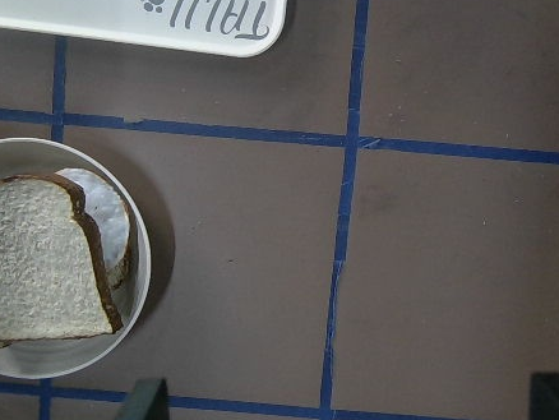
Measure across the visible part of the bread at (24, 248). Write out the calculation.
Real size ~ 12.9 cm
Edges: (7, 179), (46, 338)
Size in pixels = sqrt((46 - 7)**2 + (338 - 179)**2) = 164 px
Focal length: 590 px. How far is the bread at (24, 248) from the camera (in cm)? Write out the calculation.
Depth = focal length * real size / size in pixels = 590 * 12.9 / 164 = 46.4 cm
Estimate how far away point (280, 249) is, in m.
0.50
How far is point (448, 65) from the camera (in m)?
0.48
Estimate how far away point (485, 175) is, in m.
0.49
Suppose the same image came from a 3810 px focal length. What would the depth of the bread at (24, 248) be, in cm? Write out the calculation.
Depth = focal length * real size / size in pixels = 3810 * 12.9 / 164 = 299.7 cm
